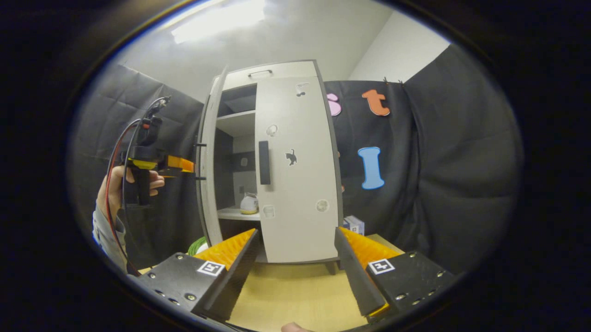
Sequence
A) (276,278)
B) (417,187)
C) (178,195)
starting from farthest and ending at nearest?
(417,187) → (178,195) → (276,278)

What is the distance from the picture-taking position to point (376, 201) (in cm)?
89.1

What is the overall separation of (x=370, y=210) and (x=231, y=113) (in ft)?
3.77

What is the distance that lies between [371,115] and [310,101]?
0.68m

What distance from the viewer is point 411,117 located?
0.81 meters

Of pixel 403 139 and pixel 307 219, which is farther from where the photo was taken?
pixel 403 139

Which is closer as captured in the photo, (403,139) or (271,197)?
(271,197)

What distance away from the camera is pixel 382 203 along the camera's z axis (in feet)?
2.89

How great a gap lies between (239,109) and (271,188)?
630mm

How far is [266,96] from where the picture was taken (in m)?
0.51

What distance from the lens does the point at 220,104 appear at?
0.61 metres

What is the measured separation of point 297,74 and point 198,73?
1.43 meters

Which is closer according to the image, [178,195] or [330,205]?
[330,205]

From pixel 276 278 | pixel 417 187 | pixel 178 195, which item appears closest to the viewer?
pixel 276 278

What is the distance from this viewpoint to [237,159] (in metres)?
0.80

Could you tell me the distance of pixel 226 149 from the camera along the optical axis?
2.387ft

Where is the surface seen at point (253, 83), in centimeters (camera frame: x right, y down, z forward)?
(-19.5, -44.5, 54.2)

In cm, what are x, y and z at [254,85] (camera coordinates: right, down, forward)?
(-19.4, -43.8, 55.8)

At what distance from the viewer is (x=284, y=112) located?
1.600 feet

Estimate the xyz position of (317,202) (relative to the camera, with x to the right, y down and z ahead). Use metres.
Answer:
(0.067, 0.115, 0.442)

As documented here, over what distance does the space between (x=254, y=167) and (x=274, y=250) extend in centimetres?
51.4

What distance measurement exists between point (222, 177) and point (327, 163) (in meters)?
0.51

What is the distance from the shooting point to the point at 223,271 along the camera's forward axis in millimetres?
61
